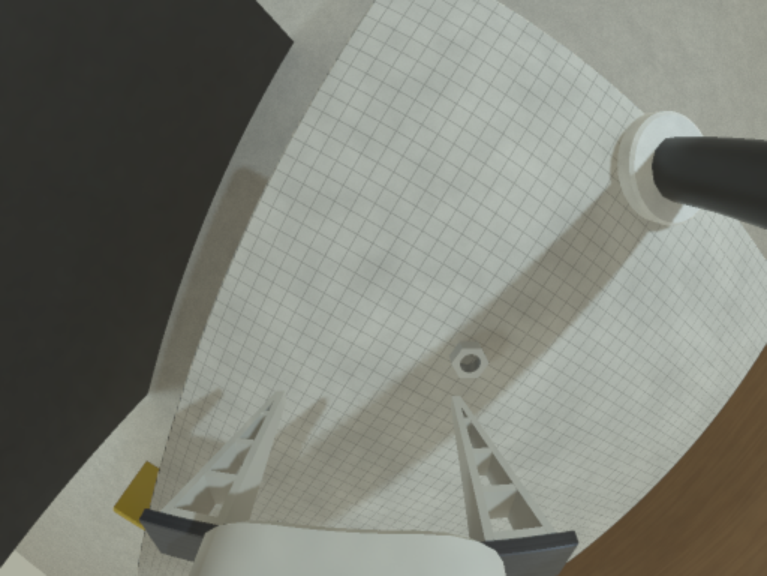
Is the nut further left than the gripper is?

No.

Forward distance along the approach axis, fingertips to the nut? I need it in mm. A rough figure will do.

114

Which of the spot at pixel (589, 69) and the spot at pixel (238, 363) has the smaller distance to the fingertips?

spot at pixel (238, 363)

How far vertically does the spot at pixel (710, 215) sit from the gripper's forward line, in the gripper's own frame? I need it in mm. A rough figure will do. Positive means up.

+78

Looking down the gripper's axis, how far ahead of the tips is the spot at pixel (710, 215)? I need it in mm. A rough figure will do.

127

